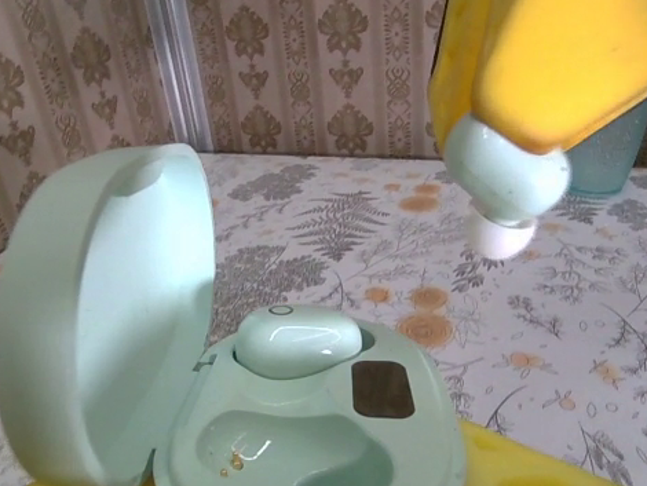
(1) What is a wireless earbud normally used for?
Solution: Listening to audio
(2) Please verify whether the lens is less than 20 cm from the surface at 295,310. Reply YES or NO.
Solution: YES
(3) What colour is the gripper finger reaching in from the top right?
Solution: The gripper finger is yellow.
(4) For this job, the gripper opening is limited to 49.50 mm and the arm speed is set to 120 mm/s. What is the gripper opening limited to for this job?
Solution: The gripper opening is limited to 49.50 mm.
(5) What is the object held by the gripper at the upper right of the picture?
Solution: A wireless earbud
